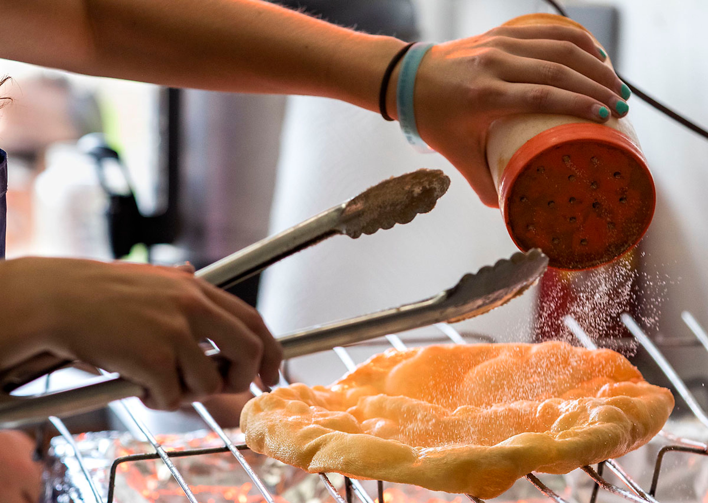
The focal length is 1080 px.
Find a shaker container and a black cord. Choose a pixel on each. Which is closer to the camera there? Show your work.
Shaker container: pixel (571, 181), depth ≈ 64.8 cm
Black cord: pixel (389, 78), depth ≈ 73.4 cm
Comparison: 64.8 < 73.4
Closer: shaker container
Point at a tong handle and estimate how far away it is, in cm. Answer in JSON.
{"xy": [271, 249], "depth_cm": 58.1}
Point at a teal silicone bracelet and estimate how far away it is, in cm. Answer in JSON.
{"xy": [408, 94], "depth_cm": 72.2}
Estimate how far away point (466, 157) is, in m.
0.717
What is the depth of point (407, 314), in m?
0.546
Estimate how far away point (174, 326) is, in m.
0.484
